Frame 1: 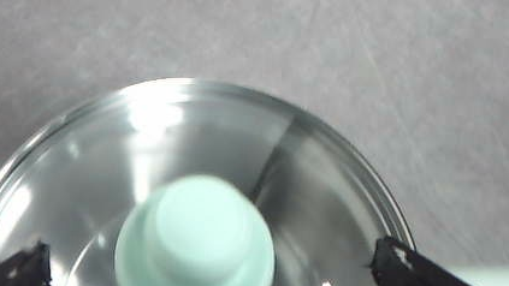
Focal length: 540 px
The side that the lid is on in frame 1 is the left.
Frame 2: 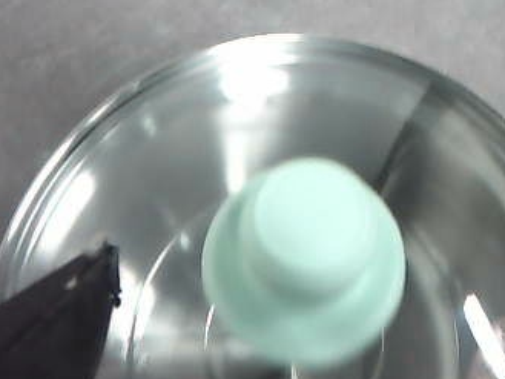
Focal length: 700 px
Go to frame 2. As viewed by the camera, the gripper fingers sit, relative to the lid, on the right.
